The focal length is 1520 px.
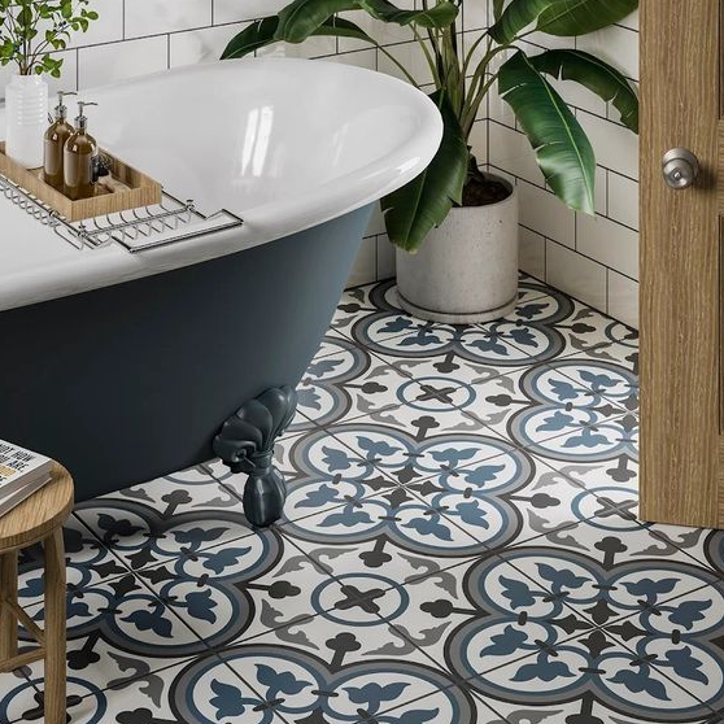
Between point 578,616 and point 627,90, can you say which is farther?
point 627,90

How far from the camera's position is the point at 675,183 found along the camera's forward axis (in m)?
3.16

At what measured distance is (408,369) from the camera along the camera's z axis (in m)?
4.36

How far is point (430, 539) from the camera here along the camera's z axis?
350 centimetres

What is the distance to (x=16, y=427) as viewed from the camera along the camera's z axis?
9.95 feet

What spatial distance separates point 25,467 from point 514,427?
1627mm

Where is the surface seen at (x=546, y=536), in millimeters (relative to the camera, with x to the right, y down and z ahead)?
(424, 401, 3507)

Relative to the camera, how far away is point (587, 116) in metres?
4.56

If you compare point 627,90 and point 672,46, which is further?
point 627,90

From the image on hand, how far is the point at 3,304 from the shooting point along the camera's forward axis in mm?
2735

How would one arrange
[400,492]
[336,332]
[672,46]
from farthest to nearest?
[336,332] → [400,492] → [672,46]

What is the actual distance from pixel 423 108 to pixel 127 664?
4.84 ft

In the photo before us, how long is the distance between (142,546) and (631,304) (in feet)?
6.05

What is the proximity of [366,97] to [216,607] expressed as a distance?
1.37 metres

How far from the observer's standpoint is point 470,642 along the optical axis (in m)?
3.12

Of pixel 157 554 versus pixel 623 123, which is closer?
pixel 157 554

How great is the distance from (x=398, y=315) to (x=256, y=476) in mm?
1315

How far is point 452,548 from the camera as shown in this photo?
3463 millimetres

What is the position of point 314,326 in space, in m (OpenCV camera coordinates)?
(-0.11, -0.08, 3.47)

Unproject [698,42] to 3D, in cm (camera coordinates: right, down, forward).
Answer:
(68, -64, 307)

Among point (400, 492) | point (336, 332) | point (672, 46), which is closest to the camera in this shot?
point (672, 46)

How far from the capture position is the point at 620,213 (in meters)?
4.56

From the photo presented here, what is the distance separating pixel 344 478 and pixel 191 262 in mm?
992
